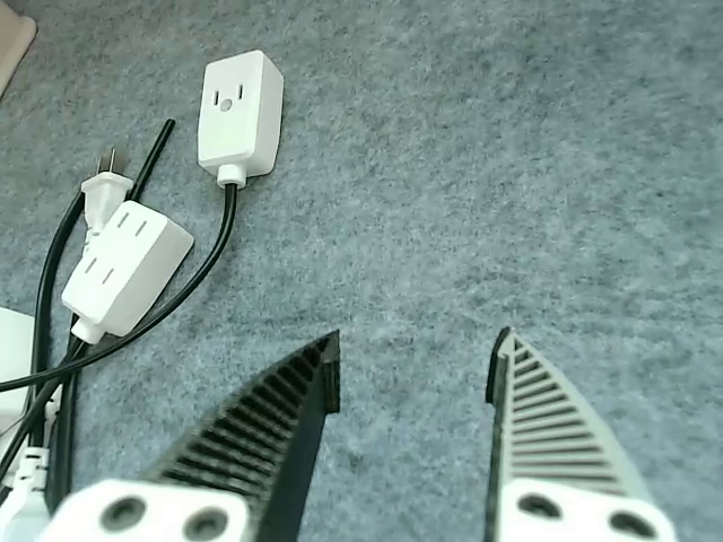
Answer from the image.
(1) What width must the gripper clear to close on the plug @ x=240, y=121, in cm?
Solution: 3.2
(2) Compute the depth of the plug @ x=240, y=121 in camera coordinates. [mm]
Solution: 200
